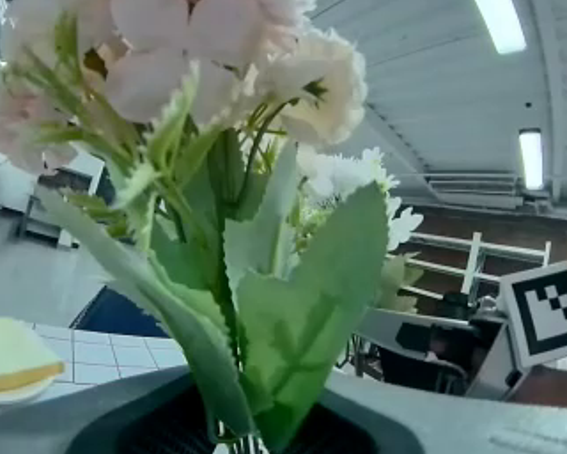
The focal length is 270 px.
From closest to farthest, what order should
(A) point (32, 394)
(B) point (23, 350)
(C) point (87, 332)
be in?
(A) point (32, 394) < (B) point (23, 350) < (C) point (87, 332)

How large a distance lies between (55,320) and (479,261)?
18.755 ft

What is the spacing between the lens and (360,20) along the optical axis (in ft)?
6.143

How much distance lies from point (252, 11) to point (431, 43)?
2636 millimetres

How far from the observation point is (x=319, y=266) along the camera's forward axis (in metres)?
0.072

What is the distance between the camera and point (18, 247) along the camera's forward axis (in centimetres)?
293.5

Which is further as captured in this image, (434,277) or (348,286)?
(434,277)

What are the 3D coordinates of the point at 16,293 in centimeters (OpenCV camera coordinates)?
(-311.3, 79.8, 217.9)

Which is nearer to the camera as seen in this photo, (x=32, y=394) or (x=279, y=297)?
(x=279, y=297)

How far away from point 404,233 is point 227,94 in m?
0.277

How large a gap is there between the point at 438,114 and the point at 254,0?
3.445 meters

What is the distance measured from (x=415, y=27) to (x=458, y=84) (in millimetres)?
774

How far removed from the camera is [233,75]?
0.249ft

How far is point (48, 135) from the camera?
7.4cm

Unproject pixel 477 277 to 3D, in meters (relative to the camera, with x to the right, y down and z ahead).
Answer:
(2.934, 0.734, 3.657)

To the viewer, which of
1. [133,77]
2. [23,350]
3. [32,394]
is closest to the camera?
[133,77]

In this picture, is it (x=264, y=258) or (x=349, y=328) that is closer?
(x=349, y=328)

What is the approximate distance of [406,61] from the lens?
2176mm

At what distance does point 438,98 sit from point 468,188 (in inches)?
74.99

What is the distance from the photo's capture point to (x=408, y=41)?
194.6 cm

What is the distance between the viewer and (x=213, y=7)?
65 mm

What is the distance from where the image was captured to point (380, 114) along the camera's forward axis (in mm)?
3148

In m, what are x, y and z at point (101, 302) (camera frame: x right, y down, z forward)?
(-0.429, 0.183, 0.535)
